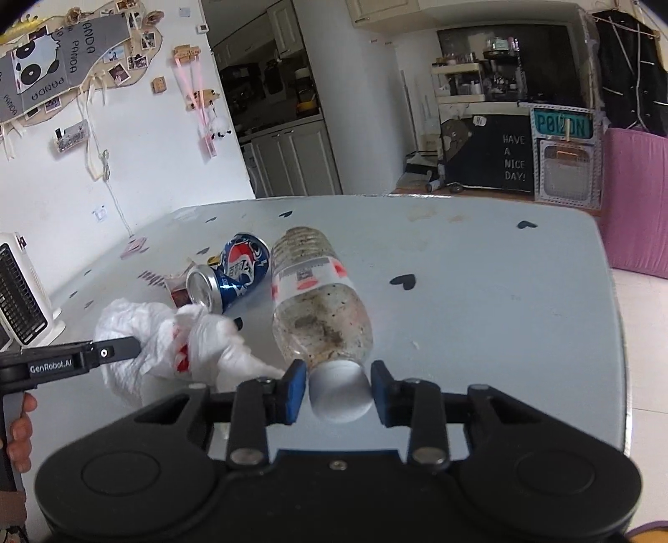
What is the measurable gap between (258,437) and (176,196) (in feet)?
4.04

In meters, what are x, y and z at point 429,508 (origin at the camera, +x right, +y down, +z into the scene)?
(0.015, 0.038, 0.043)

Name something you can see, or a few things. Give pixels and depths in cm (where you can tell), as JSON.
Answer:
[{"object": "white heater", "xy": [21, 297]}, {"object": "black cabinet", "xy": [496, 159], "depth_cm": 163.2}, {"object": "dirty clear plastic bottle", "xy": [317, 301]}, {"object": "table", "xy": [479, 301], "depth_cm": 25.0}]

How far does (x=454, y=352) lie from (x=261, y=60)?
3.43 meters

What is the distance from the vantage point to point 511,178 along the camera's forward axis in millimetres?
1633

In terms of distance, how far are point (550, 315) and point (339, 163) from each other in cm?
228.2

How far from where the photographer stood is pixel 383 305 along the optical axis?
27.8 cm

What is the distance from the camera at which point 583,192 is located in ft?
4.34

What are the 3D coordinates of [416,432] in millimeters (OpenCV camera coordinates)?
(17, 33, 66)

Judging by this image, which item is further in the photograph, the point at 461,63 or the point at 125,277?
the point at 461,63

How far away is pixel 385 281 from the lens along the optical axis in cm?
30.9

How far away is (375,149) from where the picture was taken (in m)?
2.01

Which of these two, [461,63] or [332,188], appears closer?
[461,63]

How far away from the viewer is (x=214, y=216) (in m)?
0.74

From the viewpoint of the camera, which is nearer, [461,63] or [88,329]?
[88,329]

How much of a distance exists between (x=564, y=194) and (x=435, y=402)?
1943 mm

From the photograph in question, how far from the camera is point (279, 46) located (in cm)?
187.6

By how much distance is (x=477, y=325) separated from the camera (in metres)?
0.23
